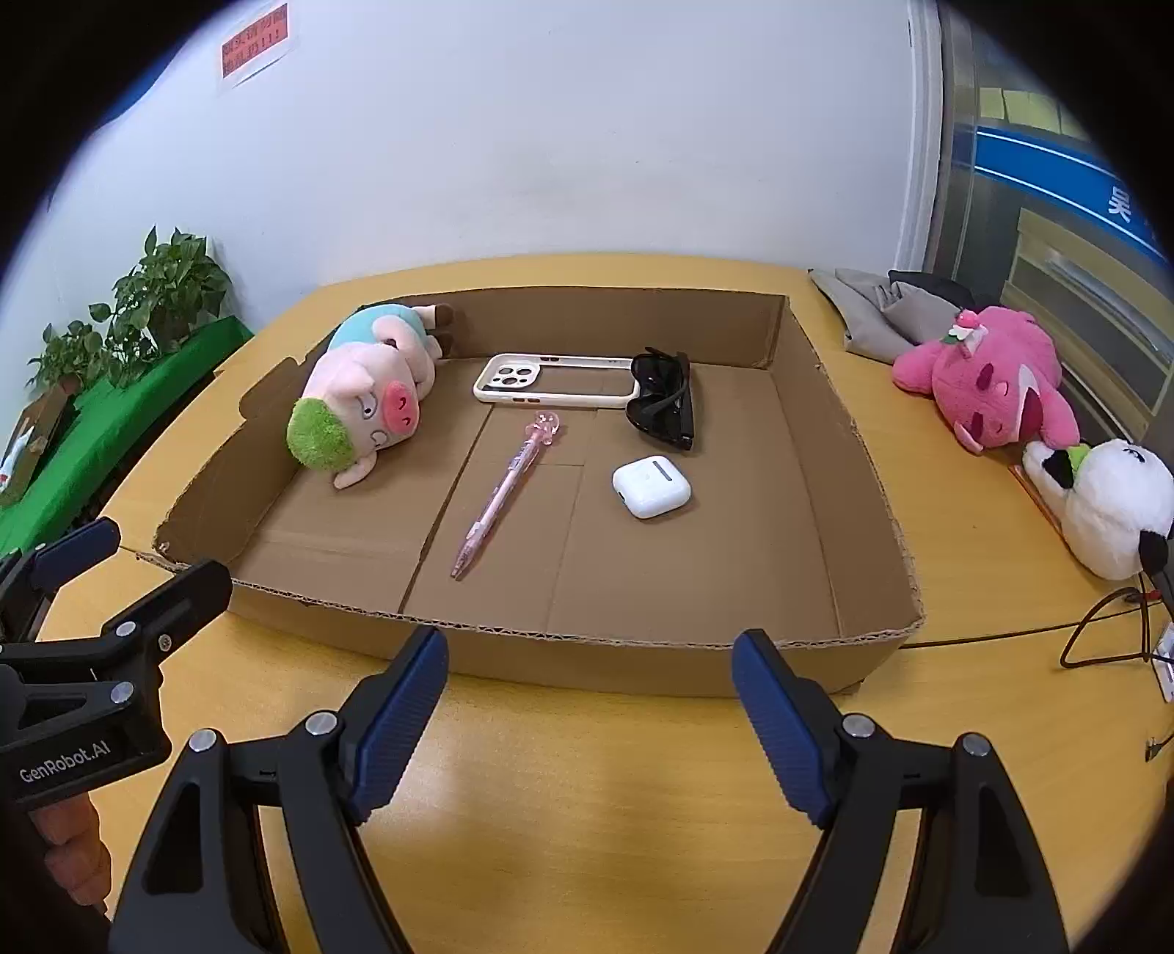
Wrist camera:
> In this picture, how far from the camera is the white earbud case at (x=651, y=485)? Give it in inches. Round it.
11 inches.
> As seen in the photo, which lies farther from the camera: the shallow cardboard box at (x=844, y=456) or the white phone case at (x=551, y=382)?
The white phone case.
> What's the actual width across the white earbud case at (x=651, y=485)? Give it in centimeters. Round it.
4 centimeters.
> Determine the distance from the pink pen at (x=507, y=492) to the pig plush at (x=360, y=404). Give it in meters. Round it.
0.13 meters.
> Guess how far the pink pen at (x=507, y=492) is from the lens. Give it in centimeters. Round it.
31 centimeters.
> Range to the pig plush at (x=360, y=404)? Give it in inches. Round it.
12 inches.
